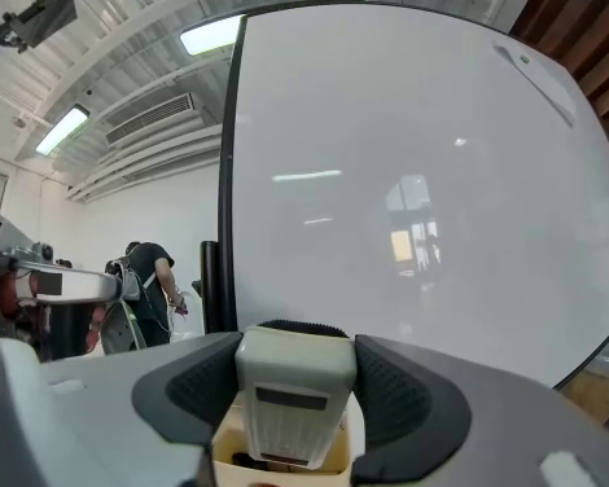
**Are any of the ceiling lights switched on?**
Yes, they're lit

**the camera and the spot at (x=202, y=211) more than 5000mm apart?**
no

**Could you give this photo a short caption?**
A gripper holds a pale, dark-topped object in front of a big blank whiteboard.

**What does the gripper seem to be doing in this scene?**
Holding a whiteboard eraser, perhaps putting it away

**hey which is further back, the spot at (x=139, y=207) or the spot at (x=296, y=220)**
the spot at (x=139, y=207)

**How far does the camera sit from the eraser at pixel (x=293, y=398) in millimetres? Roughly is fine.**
~78mm

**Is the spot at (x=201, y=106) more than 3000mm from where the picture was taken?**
no

